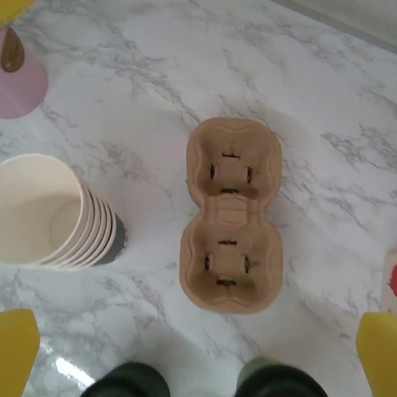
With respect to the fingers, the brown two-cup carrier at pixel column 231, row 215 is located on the right.
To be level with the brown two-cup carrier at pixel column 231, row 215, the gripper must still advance 0.24 m.
